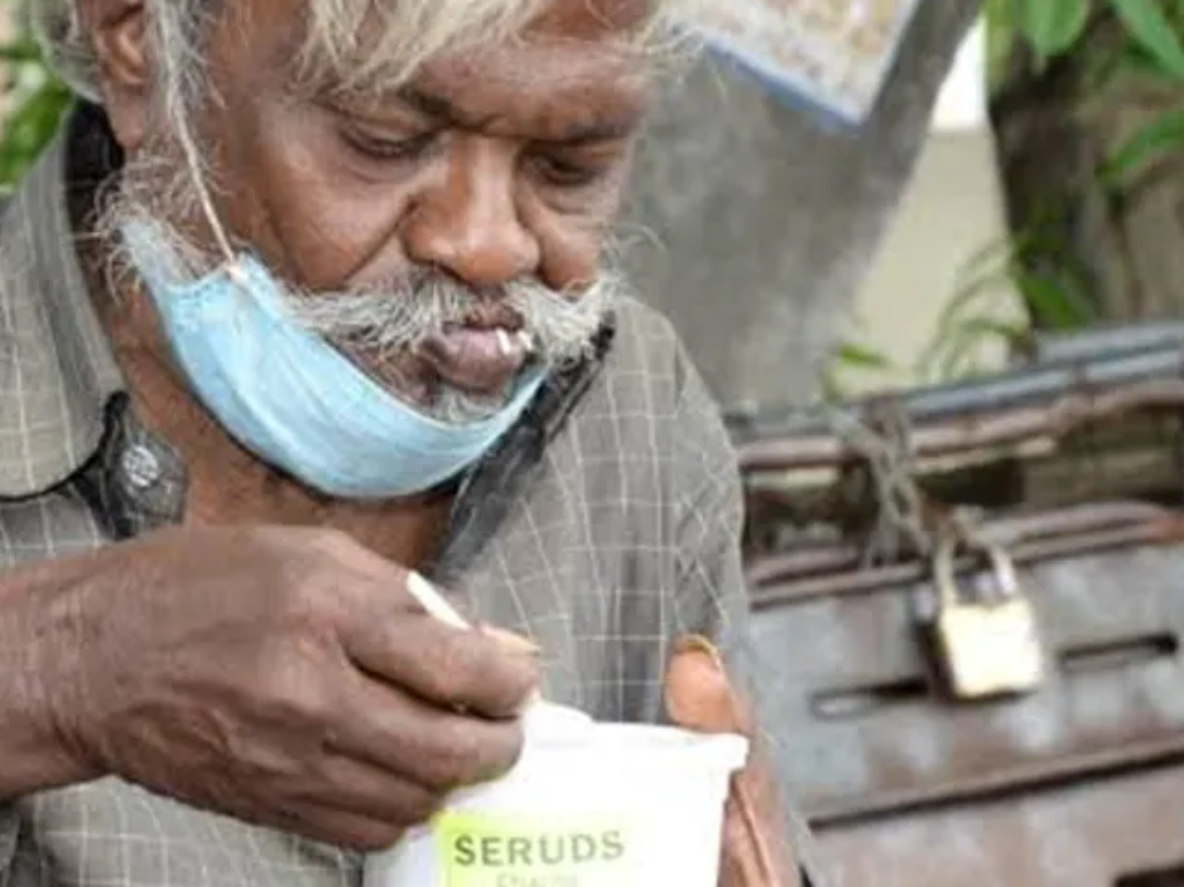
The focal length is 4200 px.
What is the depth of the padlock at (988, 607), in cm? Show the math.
Opposite edges: (956, 533), (992, 699)
Actual size ≈ 12.2 cm
Size in the image = √((992 − 956)² + (699 − 533)²) = 170 px
Depth = focal length × actual size / size in the image = 4200 × 12.2 / 170 = 301.4 cm
